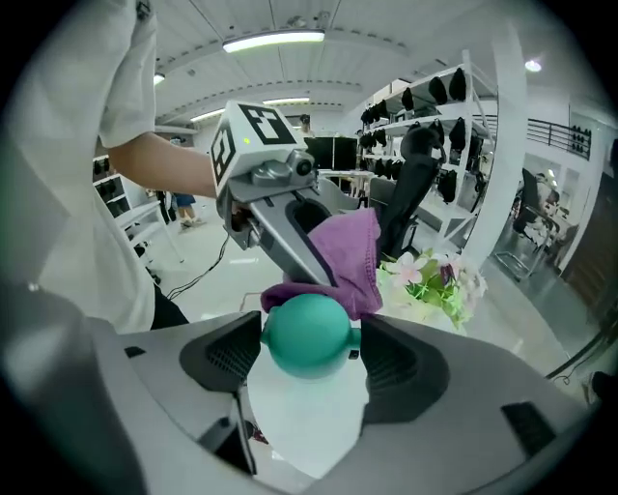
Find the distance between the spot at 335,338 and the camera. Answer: around 7.6 cm
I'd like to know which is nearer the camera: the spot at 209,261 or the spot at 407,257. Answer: the spot at 407,257
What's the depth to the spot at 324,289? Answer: around 11.1 cm
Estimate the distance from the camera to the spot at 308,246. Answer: around 12.3 cm
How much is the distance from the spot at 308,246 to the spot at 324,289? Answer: around 3.8 cm
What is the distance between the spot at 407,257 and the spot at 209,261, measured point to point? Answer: around 204.4 cm
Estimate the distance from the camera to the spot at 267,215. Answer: around 11.8 cm
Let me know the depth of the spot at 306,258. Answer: around 11.6 cm
